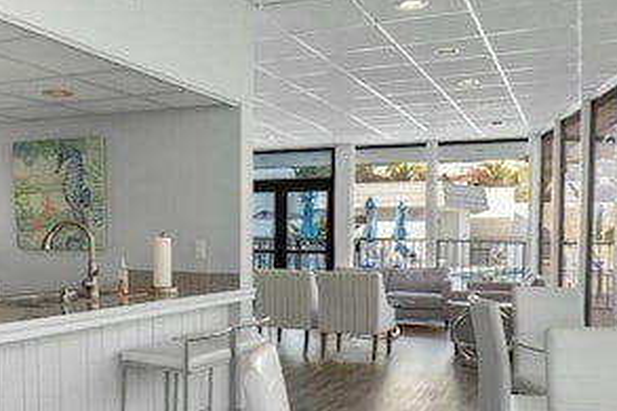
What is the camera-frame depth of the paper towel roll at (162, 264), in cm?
390.6
